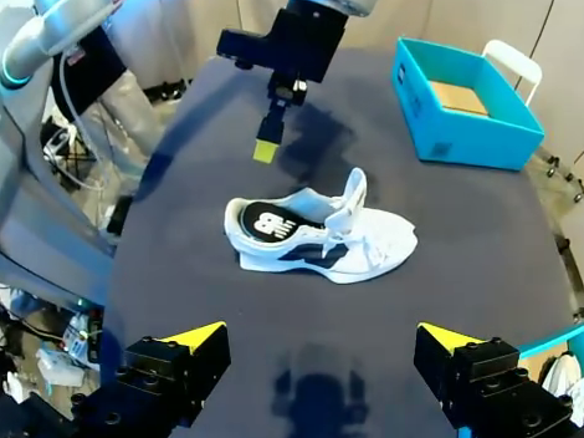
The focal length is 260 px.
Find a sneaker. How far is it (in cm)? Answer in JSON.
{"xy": [323, 243], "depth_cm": 34.9}
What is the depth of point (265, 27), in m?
1.465
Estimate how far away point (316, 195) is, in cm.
34.9
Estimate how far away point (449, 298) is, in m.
0.394
